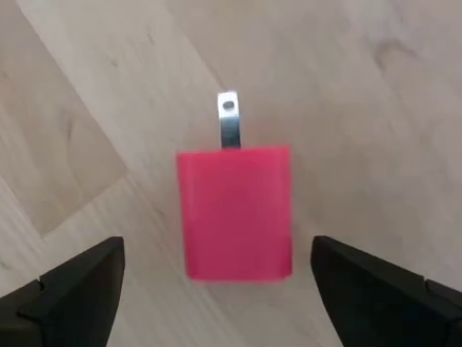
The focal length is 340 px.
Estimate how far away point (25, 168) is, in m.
0.14
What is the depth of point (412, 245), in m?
0.12
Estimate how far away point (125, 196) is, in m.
0.14
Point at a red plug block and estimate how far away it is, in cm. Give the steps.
Pixel: (235, 214)
Edges: (179, 186), (291, 184)
Apparent size = √((291 − 179)² + (186 − 184)²) = 112 px
Physical size ≈ 3.1 cm
Depth = focal length × physical size ÷ apparent size = 340 × 3.1 ÷ 112 = 9.4 cm
